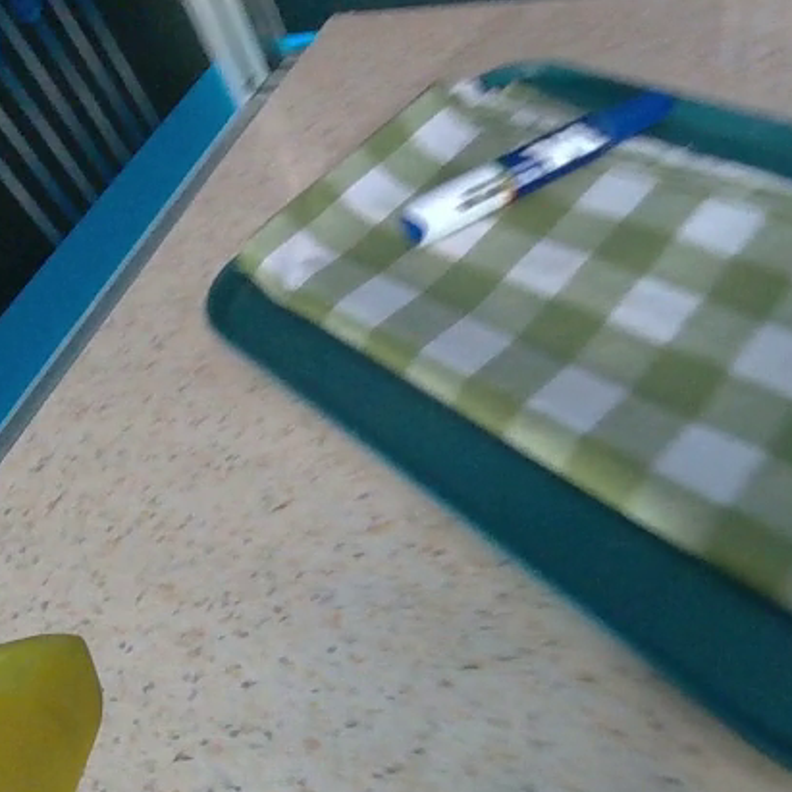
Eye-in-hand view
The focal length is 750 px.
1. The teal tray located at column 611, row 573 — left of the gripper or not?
nope
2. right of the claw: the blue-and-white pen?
yep
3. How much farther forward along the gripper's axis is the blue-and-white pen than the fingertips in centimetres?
26.4
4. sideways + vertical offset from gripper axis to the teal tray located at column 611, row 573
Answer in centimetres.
right by 4.0, down by 6.3
